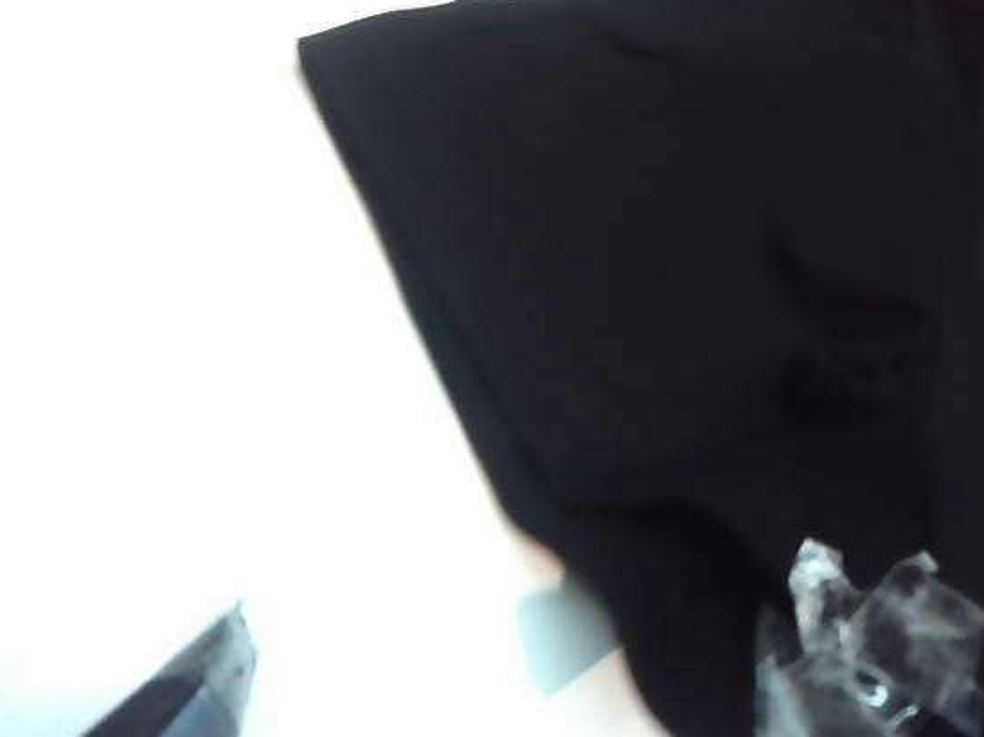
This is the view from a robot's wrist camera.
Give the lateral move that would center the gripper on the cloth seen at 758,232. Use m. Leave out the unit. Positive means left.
-0.052

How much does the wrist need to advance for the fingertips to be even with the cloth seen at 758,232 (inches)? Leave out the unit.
4.7

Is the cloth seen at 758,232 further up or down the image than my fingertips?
up

